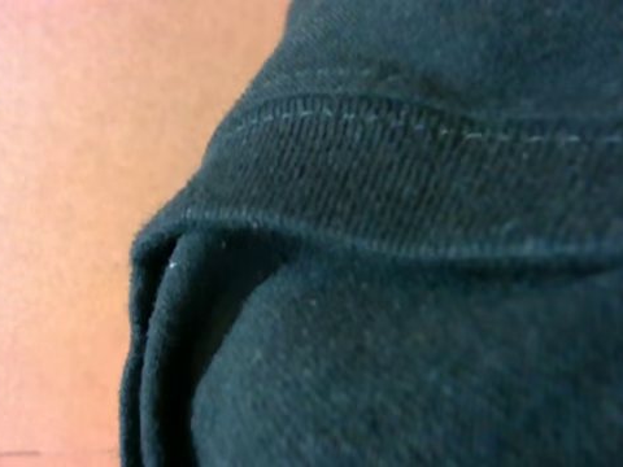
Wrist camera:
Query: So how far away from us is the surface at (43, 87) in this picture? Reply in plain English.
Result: Looks like 24.3 cm.
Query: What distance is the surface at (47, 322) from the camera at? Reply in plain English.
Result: Looks like 30.5 cm.
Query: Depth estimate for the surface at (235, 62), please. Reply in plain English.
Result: About 27.8 cm from the camera.
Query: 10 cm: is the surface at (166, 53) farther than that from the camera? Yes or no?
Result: Yes
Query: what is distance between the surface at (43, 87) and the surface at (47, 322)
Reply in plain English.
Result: Close to 17.5 cm.
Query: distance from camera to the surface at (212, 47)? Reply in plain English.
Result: Roughly 26.9 cm.
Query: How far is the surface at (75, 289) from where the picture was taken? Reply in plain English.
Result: Its depth is about 30.2 cm.
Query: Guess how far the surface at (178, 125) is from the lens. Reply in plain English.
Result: Somewhere near 28.2 cm.
